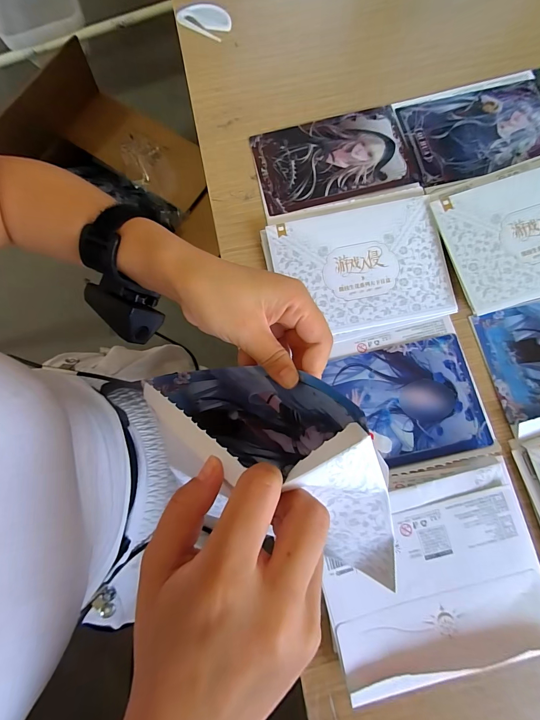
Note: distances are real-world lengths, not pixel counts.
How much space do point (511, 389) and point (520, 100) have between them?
34.3 centimetres

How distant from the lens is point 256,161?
0.360m

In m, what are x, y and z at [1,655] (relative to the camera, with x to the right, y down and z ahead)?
(-0.125, 0.135, 0.167)

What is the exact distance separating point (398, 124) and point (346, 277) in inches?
8.21

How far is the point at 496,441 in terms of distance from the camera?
30.9 cm

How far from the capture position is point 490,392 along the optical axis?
31.7 centimetres

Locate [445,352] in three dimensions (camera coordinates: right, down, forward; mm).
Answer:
(176, -11, 321)

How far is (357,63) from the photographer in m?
0.378

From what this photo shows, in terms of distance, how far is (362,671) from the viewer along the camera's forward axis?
0.907 feet

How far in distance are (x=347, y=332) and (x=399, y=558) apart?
20.1 centimetres

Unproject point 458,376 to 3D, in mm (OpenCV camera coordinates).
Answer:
(186, 13, 318)

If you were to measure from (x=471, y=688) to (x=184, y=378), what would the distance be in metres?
0.349

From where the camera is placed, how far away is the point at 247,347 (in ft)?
0.667

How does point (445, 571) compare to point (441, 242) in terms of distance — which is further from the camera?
point (441, 242)

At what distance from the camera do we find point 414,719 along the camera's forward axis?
0.289 metres

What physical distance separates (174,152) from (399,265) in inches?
34.11

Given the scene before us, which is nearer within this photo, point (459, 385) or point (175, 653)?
point (175, 653)

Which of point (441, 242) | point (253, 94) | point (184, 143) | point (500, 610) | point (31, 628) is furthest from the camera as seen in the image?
point (184, 143)

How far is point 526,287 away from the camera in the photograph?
1.002 ft

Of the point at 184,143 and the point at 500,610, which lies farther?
the point at 184,143

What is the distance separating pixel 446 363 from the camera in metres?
0.320

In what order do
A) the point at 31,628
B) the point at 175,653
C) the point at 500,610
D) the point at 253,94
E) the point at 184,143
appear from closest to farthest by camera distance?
1. the point at 175,653
2. the point at 31,628
3. the point at 500,610
4. the point at 253,94
5. the point at 184,143

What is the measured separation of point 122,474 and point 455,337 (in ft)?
1.187
